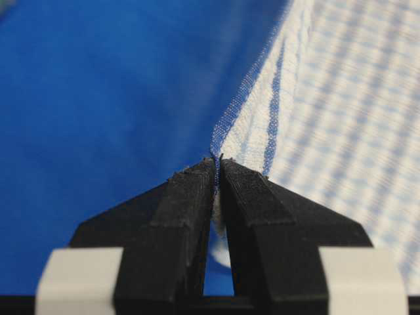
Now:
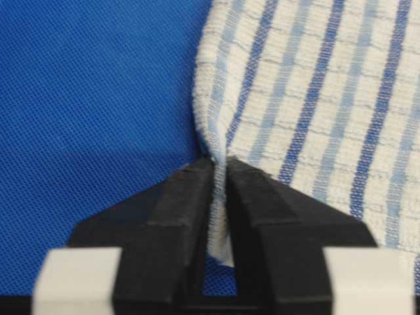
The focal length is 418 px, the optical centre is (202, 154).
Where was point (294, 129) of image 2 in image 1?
[381, 235]
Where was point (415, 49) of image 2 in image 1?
out of view
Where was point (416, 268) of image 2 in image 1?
out of view
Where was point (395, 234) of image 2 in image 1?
out of view
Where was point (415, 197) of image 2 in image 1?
out of view
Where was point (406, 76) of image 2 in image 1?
out of view
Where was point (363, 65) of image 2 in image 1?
out of view
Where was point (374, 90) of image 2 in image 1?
out of view
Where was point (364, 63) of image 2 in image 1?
out of view
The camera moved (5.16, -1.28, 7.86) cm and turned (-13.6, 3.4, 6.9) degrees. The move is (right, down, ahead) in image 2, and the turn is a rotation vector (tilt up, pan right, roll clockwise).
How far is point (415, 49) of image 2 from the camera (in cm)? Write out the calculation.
Match in image 1: out of view, so can't triangulate
Depth ≈ 18.3 cm
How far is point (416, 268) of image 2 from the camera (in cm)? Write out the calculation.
Match in image 1: out of view, so can't triangulate
Depth ≈ 16.4 cm
